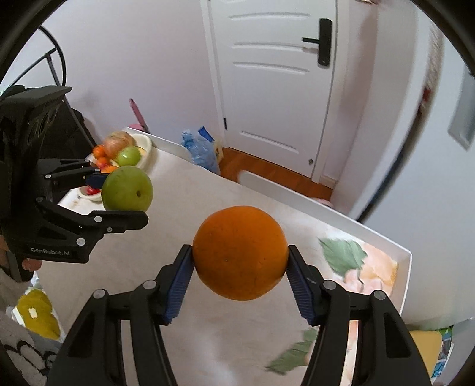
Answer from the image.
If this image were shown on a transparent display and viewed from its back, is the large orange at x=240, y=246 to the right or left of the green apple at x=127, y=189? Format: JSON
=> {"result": "left"}
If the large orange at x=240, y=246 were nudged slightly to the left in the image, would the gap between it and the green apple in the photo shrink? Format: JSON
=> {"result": "yes"}
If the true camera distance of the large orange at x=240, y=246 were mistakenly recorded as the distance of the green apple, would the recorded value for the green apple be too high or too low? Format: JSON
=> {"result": "too low"}
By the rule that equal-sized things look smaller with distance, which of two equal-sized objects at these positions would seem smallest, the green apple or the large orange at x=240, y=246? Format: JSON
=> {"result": "the green apple"}
